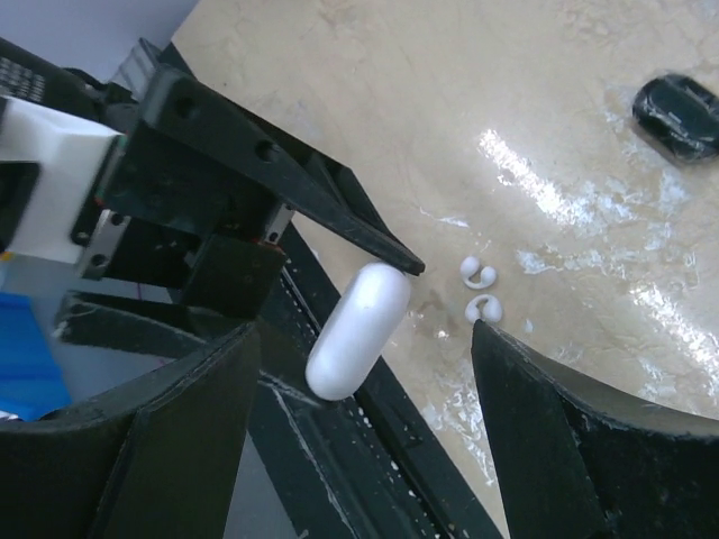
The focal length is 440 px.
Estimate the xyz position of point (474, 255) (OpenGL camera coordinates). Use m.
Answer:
(0.084, 0.017, -0.349)

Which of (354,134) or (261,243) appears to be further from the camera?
(354,134)

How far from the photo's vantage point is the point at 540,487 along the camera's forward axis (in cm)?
8.8

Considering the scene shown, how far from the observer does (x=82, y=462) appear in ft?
0.184

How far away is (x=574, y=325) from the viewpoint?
308mm

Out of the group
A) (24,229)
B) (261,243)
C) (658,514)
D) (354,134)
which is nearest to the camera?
(658,514)

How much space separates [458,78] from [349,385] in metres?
0.303

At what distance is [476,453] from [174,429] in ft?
0.940

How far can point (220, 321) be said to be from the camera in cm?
21.4

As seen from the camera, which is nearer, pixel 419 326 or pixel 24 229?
pixel 24 229

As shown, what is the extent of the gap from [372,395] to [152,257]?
222 mm

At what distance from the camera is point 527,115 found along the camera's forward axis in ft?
1.141

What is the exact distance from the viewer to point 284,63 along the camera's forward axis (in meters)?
0.483

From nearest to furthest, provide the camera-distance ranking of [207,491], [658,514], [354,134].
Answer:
[658,514]
[207,491]
[354,134]

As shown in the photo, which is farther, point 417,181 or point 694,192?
point 417,181

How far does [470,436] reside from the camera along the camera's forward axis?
1.076 ft

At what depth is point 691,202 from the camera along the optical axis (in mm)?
288

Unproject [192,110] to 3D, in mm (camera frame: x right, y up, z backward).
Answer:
(-65, 61, -162)

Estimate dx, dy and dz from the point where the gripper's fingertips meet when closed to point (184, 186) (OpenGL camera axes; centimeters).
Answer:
(-7.7, 5.6, -3.8)

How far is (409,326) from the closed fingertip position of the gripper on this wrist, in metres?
0.219

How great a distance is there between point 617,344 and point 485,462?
0.406 ft

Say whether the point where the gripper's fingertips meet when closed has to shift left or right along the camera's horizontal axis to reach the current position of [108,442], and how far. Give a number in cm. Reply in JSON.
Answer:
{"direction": "left", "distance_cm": 3.5}

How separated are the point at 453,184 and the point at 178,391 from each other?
1.043 ft

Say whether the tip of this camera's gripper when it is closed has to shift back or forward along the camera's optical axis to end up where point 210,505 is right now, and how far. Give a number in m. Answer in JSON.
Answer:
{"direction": "back", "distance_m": 0.049}

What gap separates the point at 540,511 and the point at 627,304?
251 millimetres

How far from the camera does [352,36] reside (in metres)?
0.445

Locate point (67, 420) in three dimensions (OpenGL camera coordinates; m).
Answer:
(-0.044, -0.021, -0.064)
